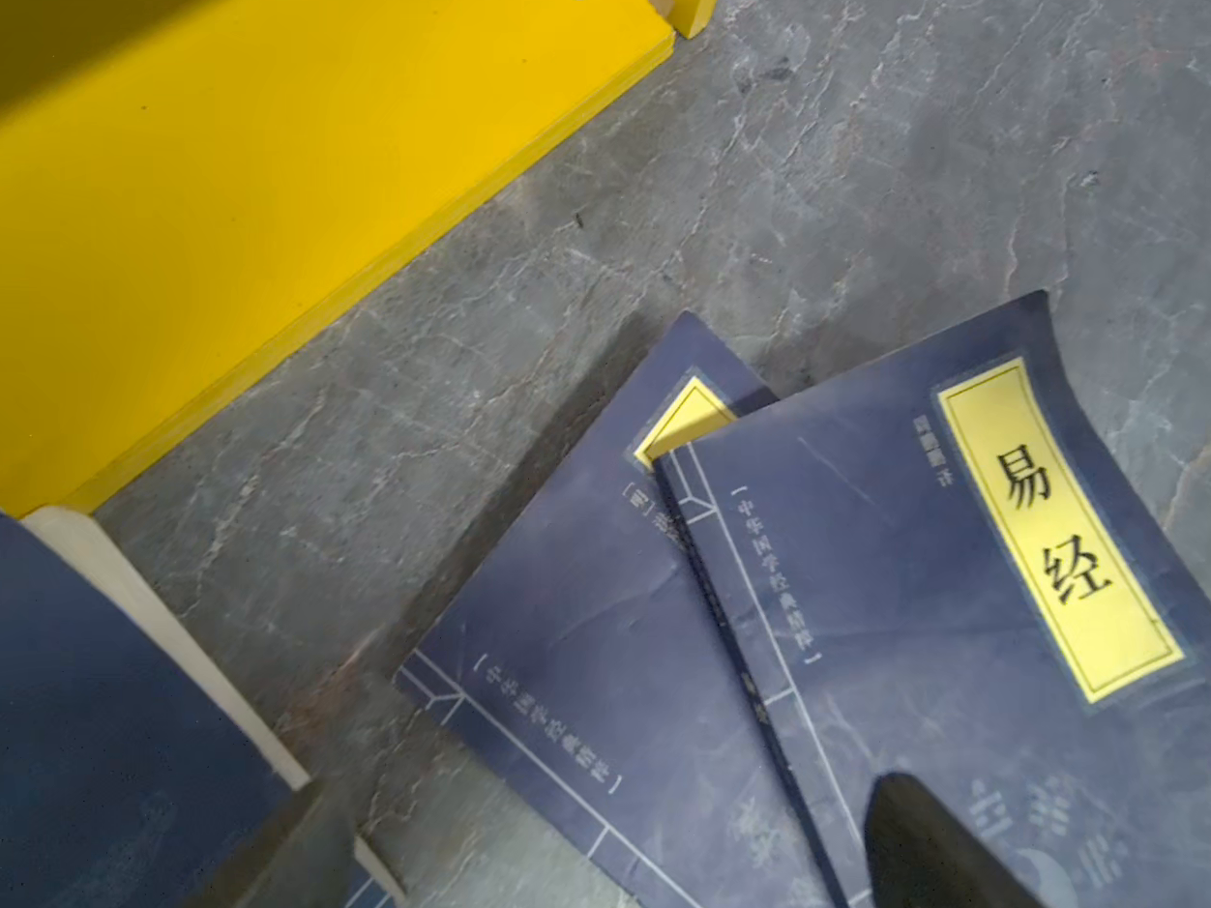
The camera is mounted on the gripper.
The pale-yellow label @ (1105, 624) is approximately 0.028 m in width.
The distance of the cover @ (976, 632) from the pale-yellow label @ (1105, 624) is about 0.037 m.
